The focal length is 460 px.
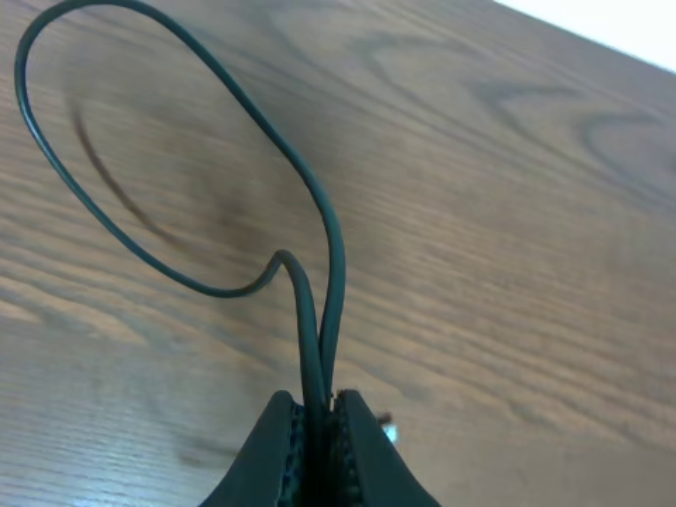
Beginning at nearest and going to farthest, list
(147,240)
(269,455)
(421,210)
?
1. (269,455)
2. (147,240)
3. (421,210)

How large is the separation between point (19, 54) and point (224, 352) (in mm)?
229

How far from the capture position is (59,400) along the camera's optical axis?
239 mm

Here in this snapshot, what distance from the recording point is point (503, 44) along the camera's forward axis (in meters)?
0.40

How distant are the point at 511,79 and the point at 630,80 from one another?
13.2cm

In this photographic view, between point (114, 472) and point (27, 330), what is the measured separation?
9.1cm

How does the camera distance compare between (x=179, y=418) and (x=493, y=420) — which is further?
(x=493, y=420)

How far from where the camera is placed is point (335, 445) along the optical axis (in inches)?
3.13

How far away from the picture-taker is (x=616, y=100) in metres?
0.42

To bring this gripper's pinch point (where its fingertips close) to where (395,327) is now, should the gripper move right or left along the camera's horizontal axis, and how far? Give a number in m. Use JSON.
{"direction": "right", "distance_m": 0.043}

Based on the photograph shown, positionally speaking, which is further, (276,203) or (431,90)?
(431,90)

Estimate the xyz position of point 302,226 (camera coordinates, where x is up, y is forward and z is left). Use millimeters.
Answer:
(18, 304, 24)

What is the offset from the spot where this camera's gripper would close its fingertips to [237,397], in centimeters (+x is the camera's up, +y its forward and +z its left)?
(-5.1, 17.1, 5.4)

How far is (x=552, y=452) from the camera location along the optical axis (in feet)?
1.04

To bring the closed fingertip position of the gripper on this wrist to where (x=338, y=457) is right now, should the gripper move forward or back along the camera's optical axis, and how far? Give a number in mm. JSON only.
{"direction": "back", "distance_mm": 17}

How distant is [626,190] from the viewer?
1.305ft

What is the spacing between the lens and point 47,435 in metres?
0.23

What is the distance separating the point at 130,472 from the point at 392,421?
155mm

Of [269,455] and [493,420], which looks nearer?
[269,455]

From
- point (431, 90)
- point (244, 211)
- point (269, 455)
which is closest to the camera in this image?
point (269, 455)

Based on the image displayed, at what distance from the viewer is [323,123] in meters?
0.33

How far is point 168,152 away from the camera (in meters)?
0.29

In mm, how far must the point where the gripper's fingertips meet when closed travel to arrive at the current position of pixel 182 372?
189

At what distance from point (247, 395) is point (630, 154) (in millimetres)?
381

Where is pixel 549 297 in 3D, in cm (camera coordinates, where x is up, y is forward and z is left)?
(-3.3, 34.8, -15.8)

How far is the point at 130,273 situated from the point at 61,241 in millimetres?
43

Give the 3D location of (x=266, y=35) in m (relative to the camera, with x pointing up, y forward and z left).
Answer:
(0.159, 0.332, 0.053)
